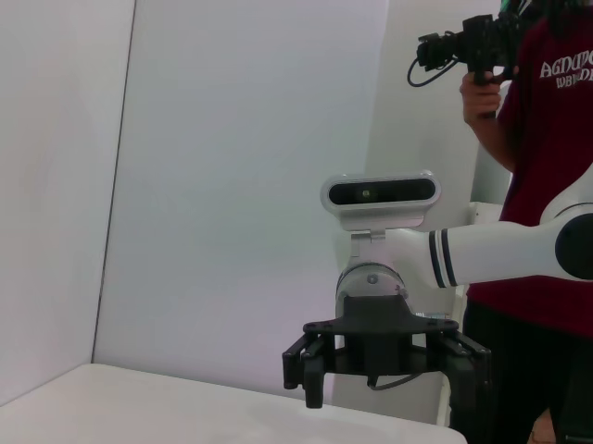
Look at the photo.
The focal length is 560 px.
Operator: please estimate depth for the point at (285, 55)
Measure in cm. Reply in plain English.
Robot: The point at (285, 55) has a depth from the camera of 82.2 cm.
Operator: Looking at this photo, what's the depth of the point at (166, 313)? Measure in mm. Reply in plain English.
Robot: The range from the camera to the point at (166, 313) is 865 mm.
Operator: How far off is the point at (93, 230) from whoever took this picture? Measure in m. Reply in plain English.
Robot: In camera coordinates, the point at (93, 230) has a depth of 0.818 m.
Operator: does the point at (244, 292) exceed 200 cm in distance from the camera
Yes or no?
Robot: No.
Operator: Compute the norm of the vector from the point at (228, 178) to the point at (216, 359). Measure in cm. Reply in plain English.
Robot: Measured point to point, the point at (228, 178) and the point at (216, 359) are 27.8 cm apart.
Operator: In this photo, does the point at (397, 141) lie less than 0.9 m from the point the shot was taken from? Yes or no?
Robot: No.
